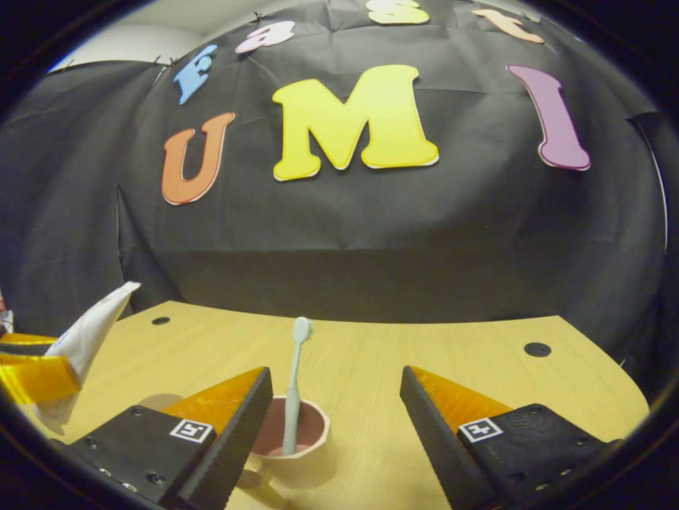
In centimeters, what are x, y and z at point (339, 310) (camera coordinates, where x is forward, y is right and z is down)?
(51.9, 0.0, 13.2)

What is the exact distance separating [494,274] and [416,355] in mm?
233

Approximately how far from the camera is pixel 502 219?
393 millimetres

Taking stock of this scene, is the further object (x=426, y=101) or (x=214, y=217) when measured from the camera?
(x=214, y=217)

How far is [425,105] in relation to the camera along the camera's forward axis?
16.42 inches

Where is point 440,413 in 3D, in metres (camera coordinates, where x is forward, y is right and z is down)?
(0.082, 0.045, 0.078)

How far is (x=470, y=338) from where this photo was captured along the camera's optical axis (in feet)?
1.258

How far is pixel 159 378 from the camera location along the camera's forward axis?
11.17 inches

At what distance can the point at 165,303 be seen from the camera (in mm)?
647

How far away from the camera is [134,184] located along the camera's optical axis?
0.667 m

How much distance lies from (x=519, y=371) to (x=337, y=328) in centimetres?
35.9

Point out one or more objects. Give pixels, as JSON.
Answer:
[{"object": "pale wood-grain counter", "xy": [535, 393]}, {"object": "cup", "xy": [293, 447]}, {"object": "toothbrush", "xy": [295, 377]}]

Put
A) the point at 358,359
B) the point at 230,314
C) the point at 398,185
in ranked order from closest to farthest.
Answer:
the point at 358,359 → the point at 398,185 → the point at 230,314

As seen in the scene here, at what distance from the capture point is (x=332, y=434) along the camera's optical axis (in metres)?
0.210

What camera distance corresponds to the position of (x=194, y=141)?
0.613 metres

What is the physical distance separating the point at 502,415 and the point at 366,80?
2.169 feet

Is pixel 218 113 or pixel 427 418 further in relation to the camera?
pixel 218 113

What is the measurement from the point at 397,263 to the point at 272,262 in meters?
0.265
